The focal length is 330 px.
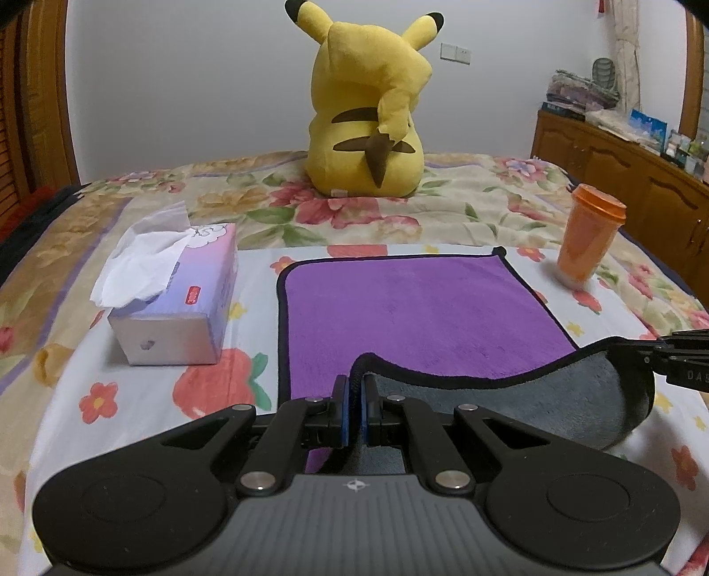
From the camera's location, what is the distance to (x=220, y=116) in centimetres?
123.7

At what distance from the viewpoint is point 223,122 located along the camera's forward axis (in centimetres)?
126.1

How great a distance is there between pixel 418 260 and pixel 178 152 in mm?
1463

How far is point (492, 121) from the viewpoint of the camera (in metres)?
1.501

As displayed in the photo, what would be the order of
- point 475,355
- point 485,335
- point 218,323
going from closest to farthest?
1. point 218,323
2. point 475,355
3. point 485,335

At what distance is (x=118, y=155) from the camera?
1.192m

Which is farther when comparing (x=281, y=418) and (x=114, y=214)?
(x=114, y=214)

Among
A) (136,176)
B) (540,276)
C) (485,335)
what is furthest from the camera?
(136,176)

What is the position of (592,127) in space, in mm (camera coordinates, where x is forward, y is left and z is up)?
(1128, -1150, 880)

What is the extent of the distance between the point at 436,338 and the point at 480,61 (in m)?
1.714

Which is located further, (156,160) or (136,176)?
(156,160)

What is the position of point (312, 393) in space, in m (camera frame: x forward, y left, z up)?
(0.234, 0.033, -0.063)

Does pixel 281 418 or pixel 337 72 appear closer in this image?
pixel 281 418

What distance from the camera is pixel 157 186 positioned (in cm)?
61.1

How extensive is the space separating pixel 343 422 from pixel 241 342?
0.203 m

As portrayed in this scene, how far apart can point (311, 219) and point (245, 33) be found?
49.00 inches

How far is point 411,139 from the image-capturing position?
57.7 cm

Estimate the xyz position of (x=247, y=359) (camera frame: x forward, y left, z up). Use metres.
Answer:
(0.260, 0.091, -0.043)

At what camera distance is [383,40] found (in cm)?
42.4

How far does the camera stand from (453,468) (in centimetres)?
6.2

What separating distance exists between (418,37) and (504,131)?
4.244ft

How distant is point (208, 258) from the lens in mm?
270

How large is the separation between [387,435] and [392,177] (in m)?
0.548
